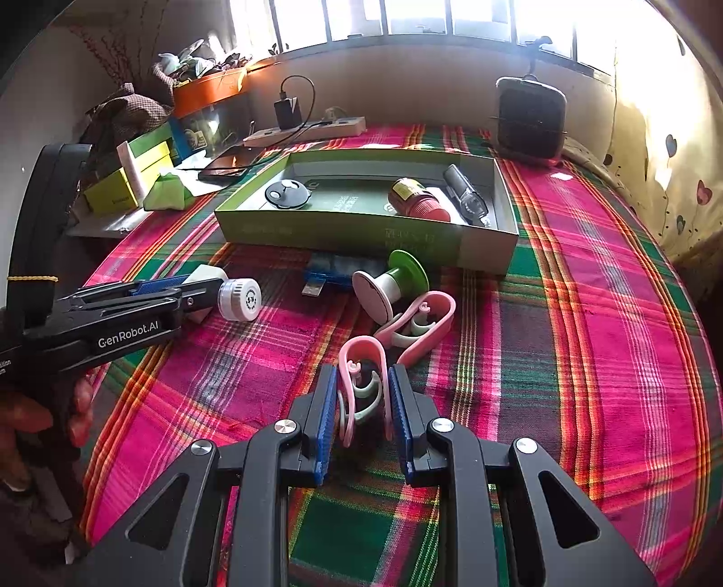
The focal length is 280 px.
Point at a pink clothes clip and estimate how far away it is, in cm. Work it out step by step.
Position in the image: (420, 337)
Endpoints: (407, 309), (436, 345)
Apparent span = √((436 − 407)² + (345 − 309)²) = 46 px
Real span ≈ 2.4 cm
Depth = focal length × real span / apparent span = 280 × 2.4 / 46 = 14.6 cm
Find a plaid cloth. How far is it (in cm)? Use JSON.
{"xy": [583, 353], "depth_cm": 12.6}
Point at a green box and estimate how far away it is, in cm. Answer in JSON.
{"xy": [355, 223], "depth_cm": 18.1}
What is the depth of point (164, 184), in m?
0.296
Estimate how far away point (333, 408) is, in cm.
9.4
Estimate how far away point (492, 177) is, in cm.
24.2
